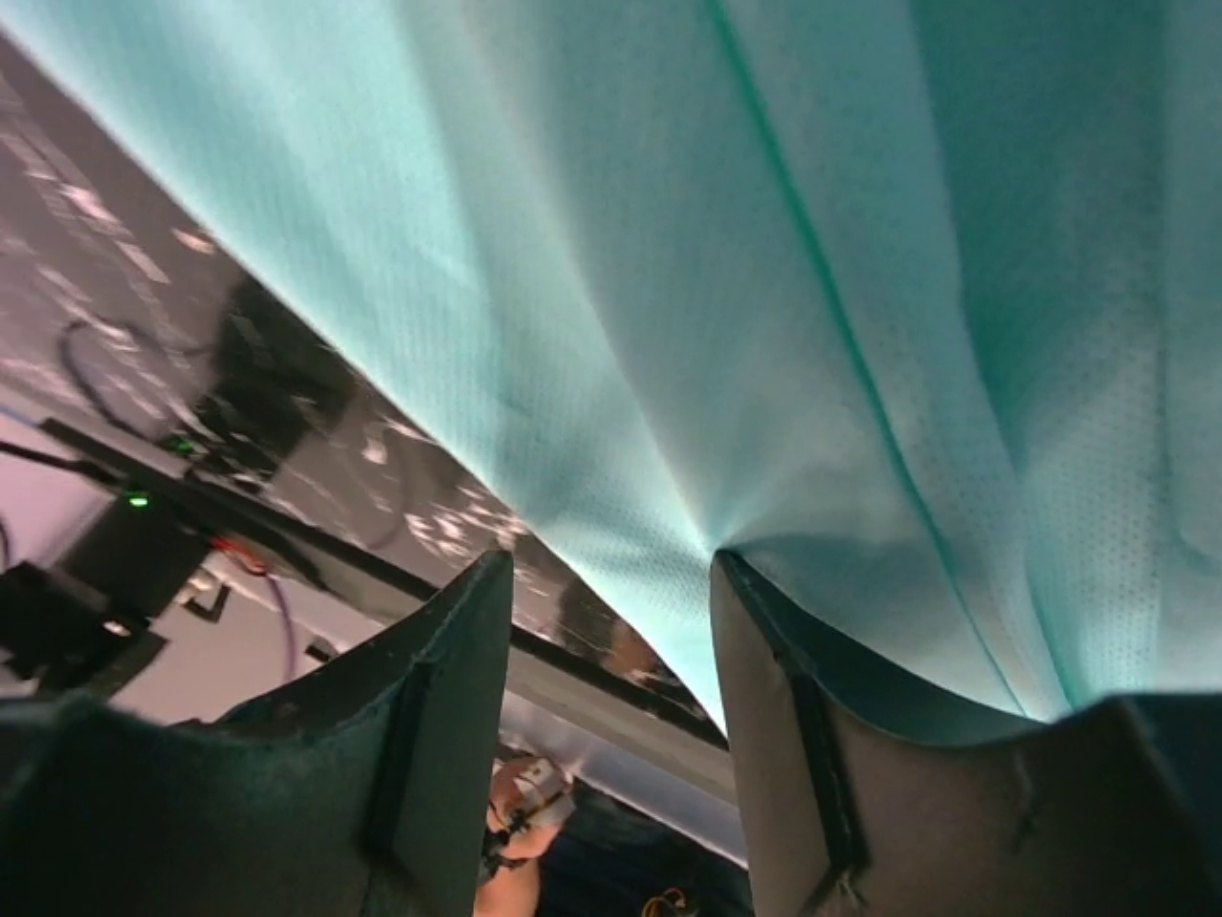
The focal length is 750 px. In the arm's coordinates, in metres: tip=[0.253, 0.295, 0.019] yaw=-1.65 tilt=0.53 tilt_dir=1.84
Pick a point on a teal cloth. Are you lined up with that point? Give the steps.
Teal cloth: pixel (829, 287)
Where the gripper would land: (633, 524)
Error right in the picture ≈ 0.022 m
Error up in the picture ≈ 0.074 m
Picture right, in the arm's axes = (cos(yaw), sin(yaw)) = (cos(-1.65), sin(-1.65)) = (-0.079, -0.997)
Picture up, in the arm's axes = (-sin(yaw), cos(yaw)) = (0.997, -0.079)
Move = error right × picture right + error up × picture up = 0.022 × (-0.079, -0.997) + 0.074 × (0.997, -0.079) = (0.072, -0.028) m
Goal = tip + move = (0.253, 0.295) + (0.072, -0.028) = (0.325, 0.267) m
Distance to move = √(0.072² + (-0.028)²) = 0.077 m
Lined up (within 0.02 m)? 0.077 ≥ 0.02, so no
